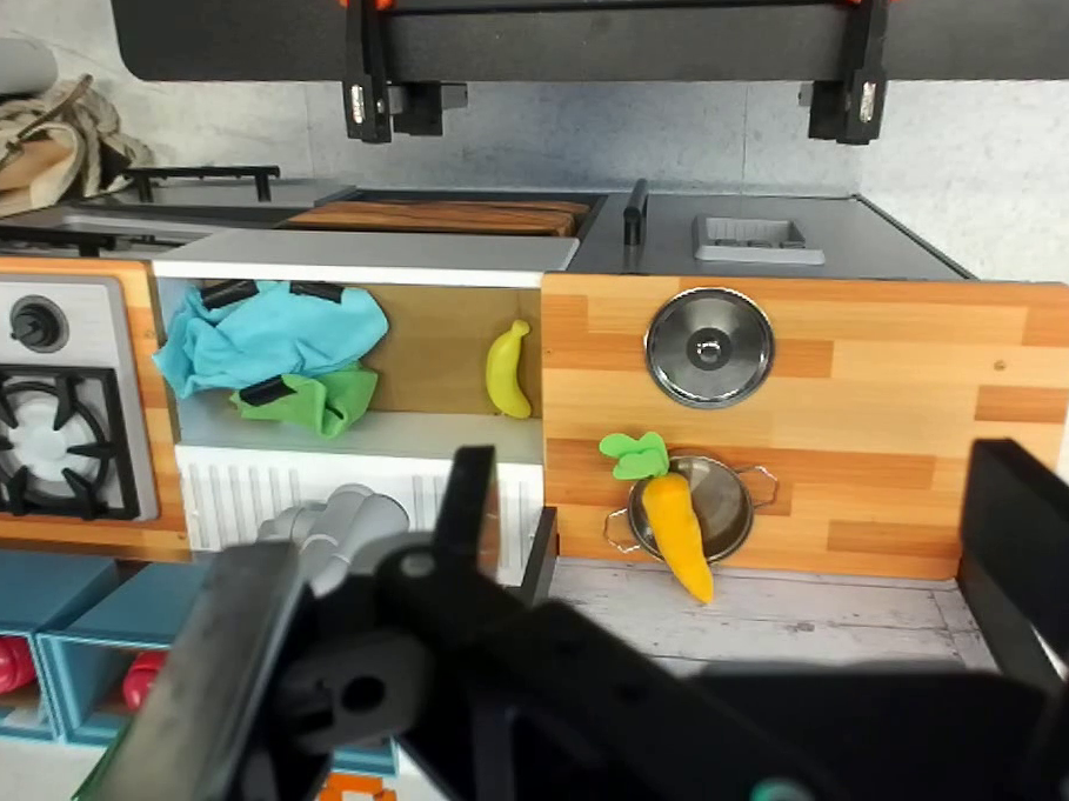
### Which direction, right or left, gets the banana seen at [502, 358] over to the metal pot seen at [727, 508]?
right

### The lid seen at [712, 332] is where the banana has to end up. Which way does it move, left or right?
right

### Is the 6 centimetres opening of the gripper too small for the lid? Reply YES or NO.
YES

